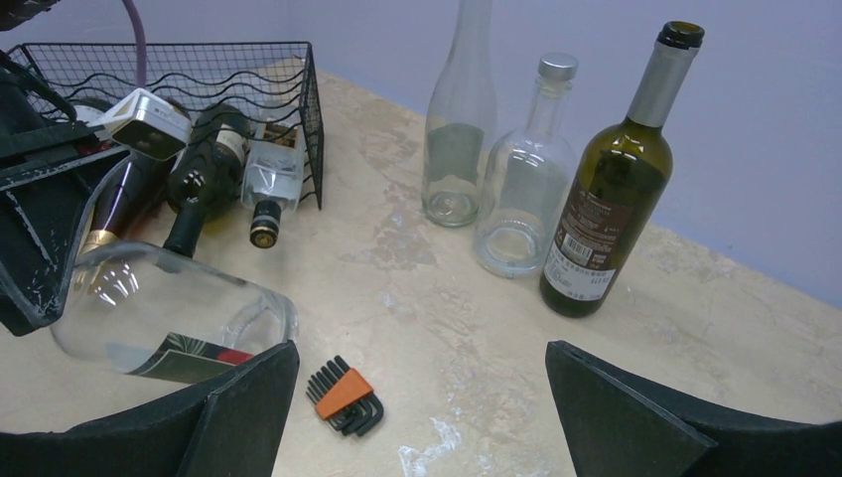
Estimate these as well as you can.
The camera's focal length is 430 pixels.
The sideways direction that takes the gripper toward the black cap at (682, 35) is right.
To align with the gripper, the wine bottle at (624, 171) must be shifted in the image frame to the left.
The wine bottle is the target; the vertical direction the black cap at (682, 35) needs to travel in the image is down.
